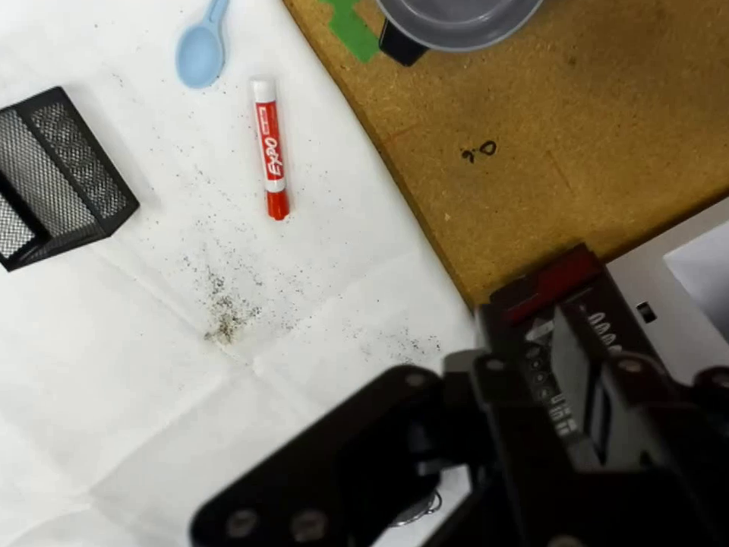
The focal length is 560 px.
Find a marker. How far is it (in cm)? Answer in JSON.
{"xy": [263, 86], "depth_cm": 42.7}
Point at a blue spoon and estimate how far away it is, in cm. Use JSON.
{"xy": [199, 46], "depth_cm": 42.2}
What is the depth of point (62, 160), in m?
0.418
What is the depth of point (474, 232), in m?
0.512
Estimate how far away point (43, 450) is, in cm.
65.0
